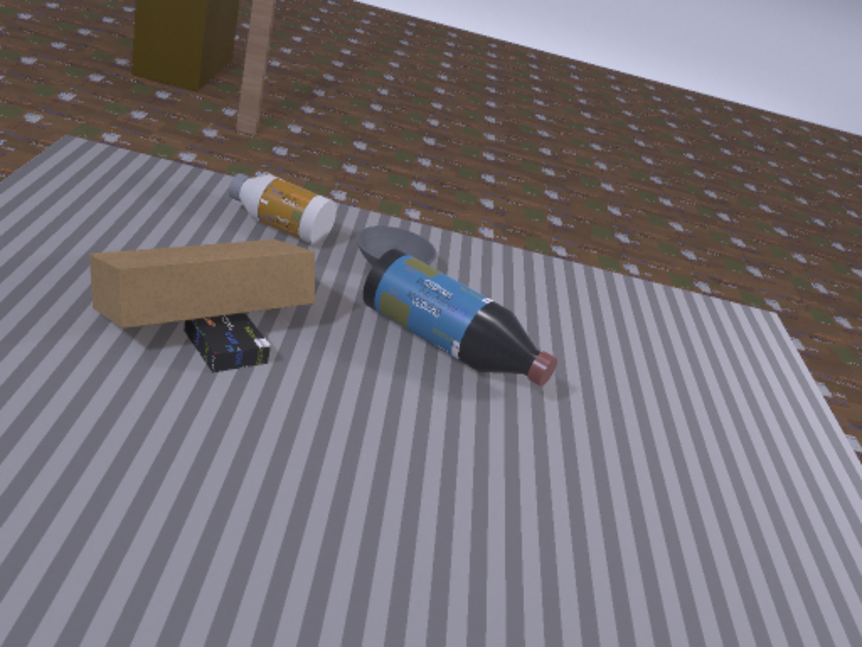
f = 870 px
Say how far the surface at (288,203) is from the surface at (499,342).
0.30 m
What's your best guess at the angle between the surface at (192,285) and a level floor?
69°
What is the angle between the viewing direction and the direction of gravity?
60°
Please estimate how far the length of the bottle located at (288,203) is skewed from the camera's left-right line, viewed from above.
24°
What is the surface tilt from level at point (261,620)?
0°
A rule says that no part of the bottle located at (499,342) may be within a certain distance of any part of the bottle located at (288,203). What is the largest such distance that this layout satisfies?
0.11 m
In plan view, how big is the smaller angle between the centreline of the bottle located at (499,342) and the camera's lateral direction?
35°
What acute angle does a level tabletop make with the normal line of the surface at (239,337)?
90°
